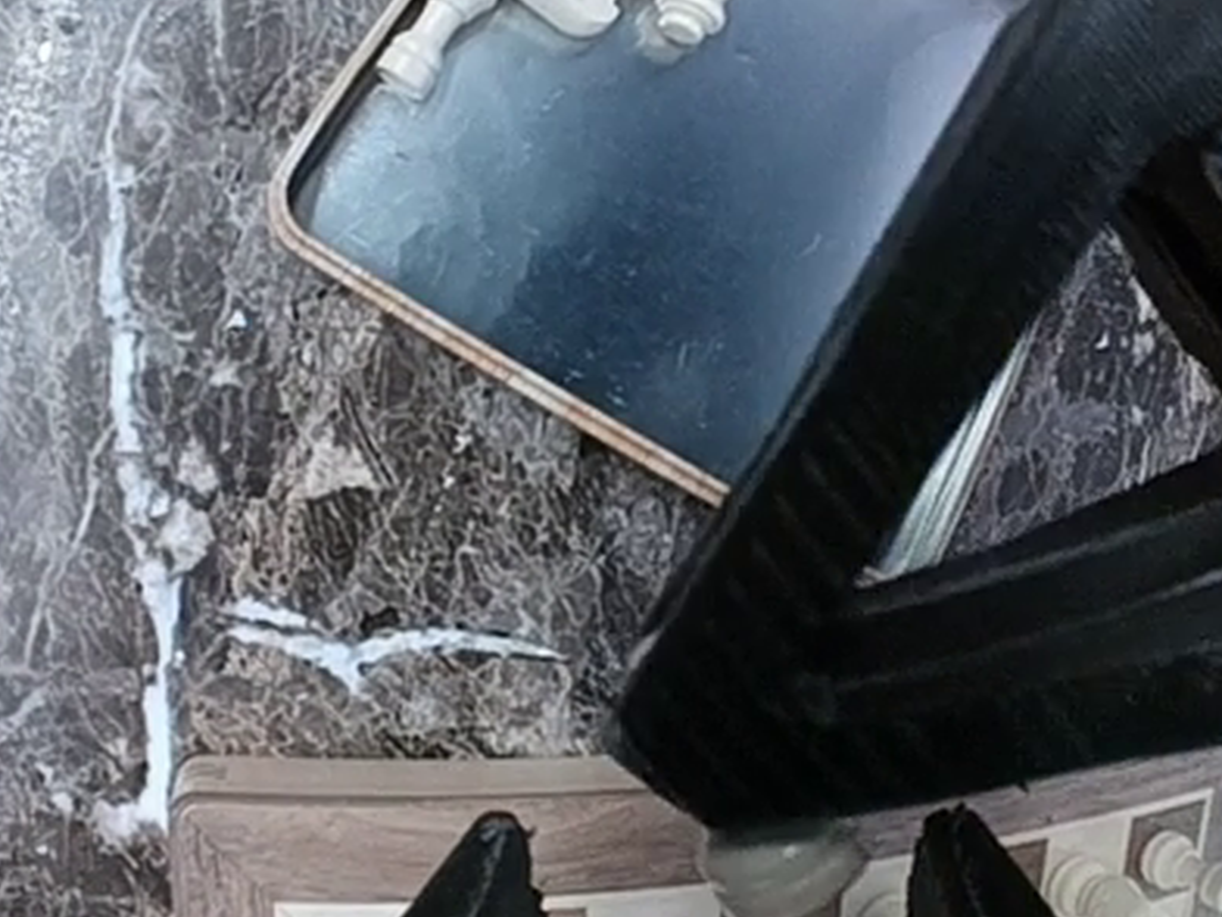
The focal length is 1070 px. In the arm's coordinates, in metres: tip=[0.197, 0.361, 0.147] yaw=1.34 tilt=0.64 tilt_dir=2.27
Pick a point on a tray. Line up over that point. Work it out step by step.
Tray: pixel (581, 210)
Spot straight below the gripper: (464, 598)
Gap right in the image ≈ 0.025 m
Gap up in the image ≈ 0.083 m
Image right, in the arm's axes = (cos(yaw), sin(yaw)) = (cos(1.34), sin(1.34)) = (0.229, 0.973)
Image up, in the arm's axes = (-sin(yaw), cos(yaw)) = (-0.973, 0.229)
Move = gap right × image right + gap up × image up = 0.025 × (0.229, 0.973) + 0.083 × (-0.973, 0.229) = (-0.075, 0.043) m
Target = tip + move = (0.197, 0.361) + (-0.075, 0.043) = (0.122, 0.404) m
Distance to move = √((-0.075)² + 0.043²) = 0.086 m
Already lined up (within 0.02 m)? 0.086 ≥ 0.02, so no
